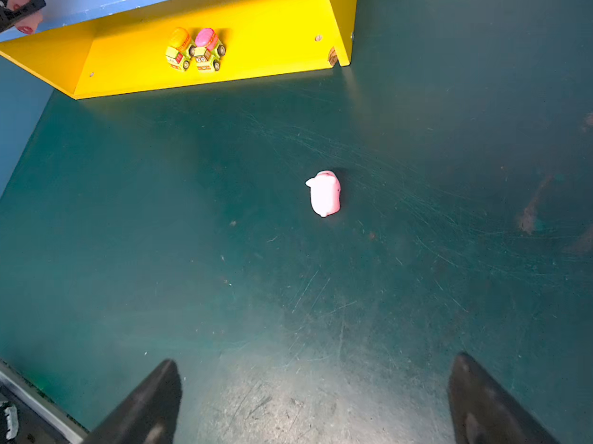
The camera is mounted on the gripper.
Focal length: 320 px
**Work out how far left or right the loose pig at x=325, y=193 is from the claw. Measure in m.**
0.023 m right, roughly.

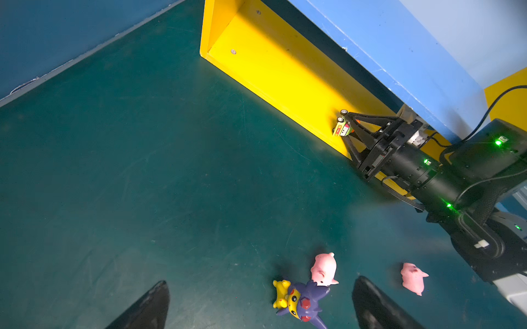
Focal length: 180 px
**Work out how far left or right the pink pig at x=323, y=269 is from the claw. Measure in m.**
0.092 m right, roughly.

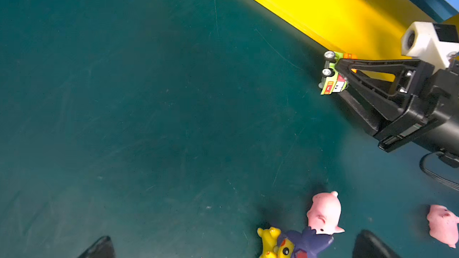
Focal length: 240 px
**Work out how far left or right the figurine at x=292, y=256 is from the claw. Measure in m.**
0.053 m right, roughly.

